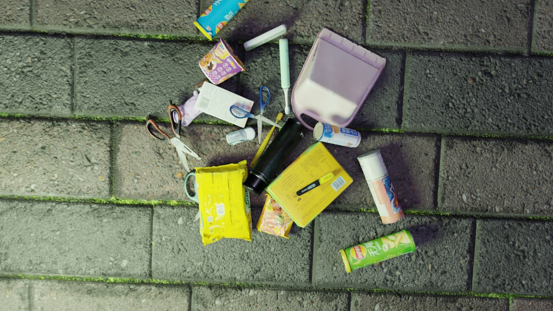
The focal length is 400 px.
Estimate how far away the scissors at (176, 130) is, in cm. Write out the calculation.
Opposite edges: (146, 123), (190, 170)
Actual span across the line of sight ≈ 19.1 cm
Span in pixels = √((190 − 146)² + (170 − 123)²) = 64 px
Depth = focal length × actual span / span in pixels = 400 × 19.1 / 64 = 119.4 cm
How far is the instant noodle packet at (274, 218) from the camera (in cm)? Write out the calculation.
Opposite edges: (269, 194), (258, 231)
Actual span across the line of sight ≈ 11.7 cm
Span in pixels = √((269 − 258)² + (231 − 194)²) = 39 px
Depth = focal length × actual span / span in pixels = 400 × 11.7 / 39 = 120.0 cm
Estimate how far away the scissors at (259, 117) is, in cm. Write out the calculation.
Opposite edges: (235, 105), (259, 143)
Actual span across the line of sight ≈ 13.4 cm
Span in pixels = √((259 − 235)² + (143 − 105)²) = 45 px
Depth = focal length × actual span / span in pixels = 400 × 13.4 / 45 = 119.1 cm
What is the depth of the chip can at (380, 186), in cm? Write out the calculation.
Opposite edges: (367, 152), (394, 222)
Actual span across the line of sight ≈ 22.6 cm
Span in pixels = √((394 − 367)² + (222 − 152)²) = 75 px
Depth = focal length × actual span / span in pixels = 400 × 22.6 / 75 = 120.5 cm
